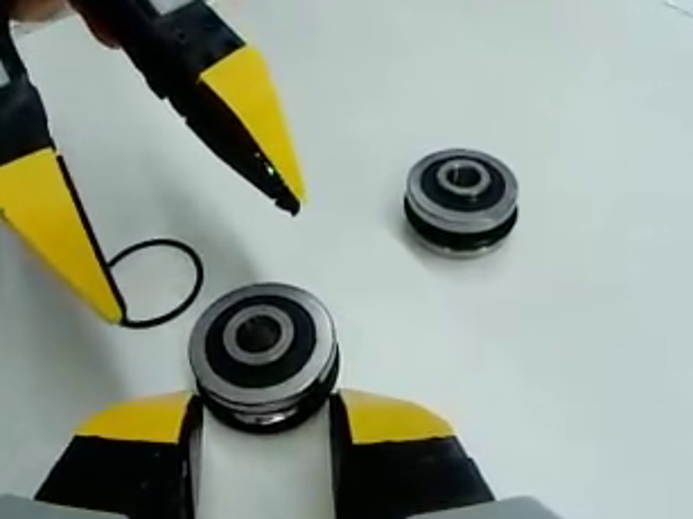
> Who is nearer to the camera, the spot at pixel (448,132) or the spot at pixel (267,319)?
The spot at pixel (267,319).
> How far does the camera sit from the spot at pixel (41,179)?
97 mm.
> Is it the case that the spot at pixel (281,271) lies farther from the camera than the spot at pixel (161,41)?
Yes.
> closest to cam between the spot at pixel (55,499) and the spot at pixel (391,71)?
The spot at pixel (55,499).
